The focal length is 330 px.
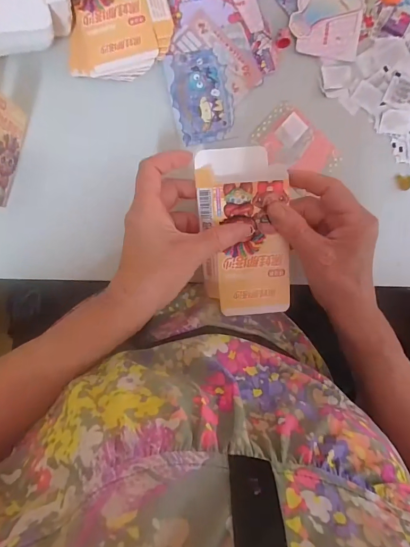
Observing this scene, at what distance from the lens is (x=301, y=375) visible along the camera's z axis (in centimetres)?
27.4

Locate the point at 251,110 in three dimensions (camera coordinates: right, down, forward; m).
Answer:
(0.047, -0.165, 0.327)

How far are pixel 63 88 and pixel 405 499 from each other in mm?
412

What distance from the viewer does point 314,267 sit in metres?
0.269

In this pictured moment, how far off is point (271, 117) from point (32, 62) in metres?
0.236

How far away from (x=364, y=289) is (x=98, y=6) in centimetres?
34.1

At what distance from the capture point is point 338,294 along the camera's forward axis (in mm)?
271

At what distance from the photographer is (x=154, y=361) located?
261 millimetres

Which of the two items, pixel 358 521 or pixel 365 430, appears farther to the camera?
pixel 365 430

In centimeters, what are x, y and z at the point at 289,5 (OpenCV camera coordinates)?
(8.5, -27.0, 32.1)

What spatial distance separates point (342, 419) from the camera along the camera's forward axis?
0.239 metres

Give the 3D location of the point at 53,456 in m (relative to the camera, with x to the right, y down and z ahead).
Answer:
(-0.087, 0.104, 0.195)

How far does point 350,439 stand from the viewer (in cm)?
22.1

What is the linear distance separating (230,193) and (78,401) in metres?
0.193

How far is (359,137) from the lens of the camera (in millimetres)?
342

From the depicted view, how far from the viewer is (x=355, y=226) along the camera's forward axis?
263 mm

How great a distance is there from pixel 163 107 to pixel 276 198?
14.8 cm

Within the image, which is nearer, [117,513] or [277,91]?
[117,513]

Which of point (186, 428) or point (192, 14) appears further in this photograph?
point (192, 14)

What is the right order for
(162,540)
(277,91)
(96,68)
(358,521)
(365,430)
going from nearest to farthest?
(162,540)
(358,521)
(365,430)
(96,68)
(277,91)

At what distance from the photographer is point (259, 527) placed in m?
0.159

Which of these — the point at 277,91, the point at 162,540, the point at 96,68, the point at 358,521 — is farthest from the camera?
the point at 277,91
